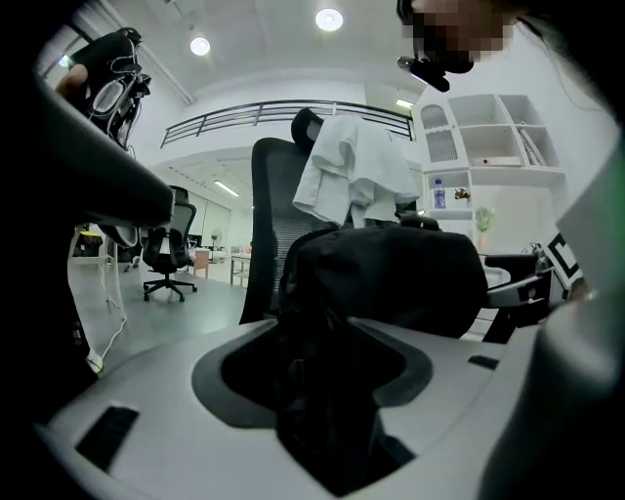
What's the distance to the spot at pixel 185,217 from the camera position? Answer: approx. 46.5 in
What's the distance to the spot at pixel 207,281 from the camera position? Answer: approx. 80.8 in
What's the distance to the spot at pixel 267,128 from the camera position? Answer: approx. 82.2 in
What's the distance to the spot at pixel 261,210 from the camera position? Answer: approx. 10.8 in
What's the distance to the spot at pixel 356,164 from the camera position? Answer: approx. 10.2 in
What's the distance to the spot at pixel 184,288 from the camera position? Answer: approx. 58.4 in
